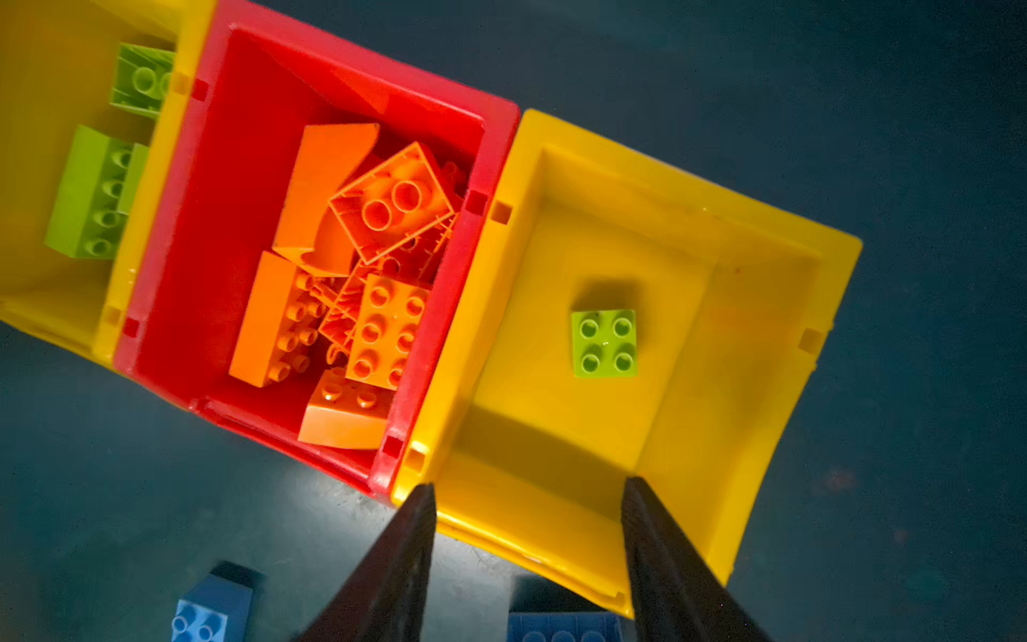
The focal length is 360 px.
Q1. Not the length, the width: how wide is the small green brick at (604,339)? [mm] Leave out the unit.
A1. 32

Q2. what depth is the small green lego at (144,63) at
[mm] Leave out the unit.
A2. 190

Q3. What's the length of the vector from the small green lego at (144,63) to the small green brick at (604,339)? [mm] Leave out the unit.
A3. 275

